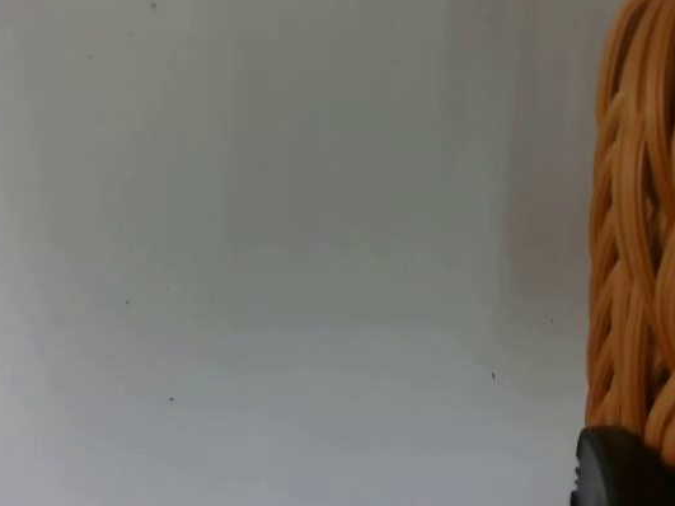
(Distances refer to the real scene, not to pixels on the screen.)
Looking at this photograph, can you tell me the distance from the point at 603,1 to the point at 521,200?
6.9 cm

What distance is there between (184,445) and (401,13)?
141mm

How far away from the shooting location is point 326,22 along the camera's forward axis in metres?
0.22

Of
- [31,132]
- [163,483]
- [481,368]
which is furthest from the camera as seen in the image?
[481,368]

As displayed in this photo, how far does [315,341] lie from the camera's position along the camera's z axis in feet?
0.79

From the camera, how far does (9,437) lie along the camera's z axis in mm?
210

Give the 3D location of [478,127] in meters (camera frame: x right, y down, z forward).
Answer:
(0.045, -0.040, 0.247)

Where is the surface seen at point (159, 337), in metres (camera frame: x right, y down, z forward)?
(-0.050, 0.024, 0.221)

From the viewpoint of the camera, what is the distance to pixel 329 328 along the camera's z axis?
240 mm

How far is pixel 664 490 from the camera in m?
0.12

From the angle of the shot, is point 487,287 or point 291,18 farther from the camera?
point 487,287

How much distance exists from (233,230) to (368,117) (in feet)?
0.17

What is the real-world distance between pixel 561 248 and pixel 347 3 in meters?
0.11

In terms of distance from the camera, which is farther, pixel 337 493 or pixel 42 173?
pixel 337 493

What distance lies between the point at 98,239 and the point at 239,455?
0.256ft

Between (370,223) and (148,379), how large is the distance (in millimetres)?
80

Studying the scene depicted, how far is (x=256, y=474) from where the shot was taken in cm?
24.0

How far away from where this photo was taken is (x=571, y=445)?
28.7cm

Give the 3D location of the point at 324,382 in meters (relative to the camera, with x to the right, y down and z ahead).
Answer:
(-0.004, 0.040, 0.243)

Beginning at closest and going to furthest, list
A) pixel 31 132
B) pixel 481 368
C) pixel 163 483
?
pixel 31 132 → pixel 163 483 → pixel 481 368

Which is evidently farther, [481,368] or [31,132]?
[481,368]

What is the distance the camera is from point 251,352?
232 millimetres

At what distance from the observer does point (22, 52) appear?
0.638 ft
